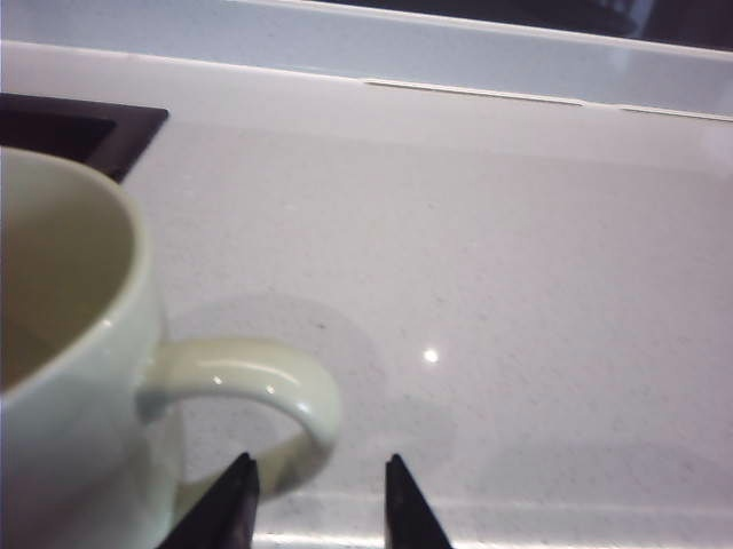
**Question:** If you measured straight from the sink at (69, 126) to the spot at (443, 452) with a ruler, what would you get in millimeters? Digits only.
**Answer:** 303

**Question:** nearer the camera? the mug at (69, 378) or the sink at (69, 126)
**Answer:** mug

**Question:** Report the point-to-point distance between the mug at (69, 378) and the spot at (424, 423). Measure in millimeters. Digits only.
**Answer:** 129

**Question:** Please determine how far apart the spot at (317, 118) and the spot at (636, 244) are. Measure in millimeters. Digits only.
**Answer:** 231

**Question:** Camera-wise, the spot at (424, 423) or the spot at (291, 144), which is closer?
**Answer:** spot at (424, 423)

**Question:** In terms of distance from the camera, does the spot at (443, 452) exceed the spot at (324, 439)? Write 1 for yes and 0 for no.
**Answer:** 1

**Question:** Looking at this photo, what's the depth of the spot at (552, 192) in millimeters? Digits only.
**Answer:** 334

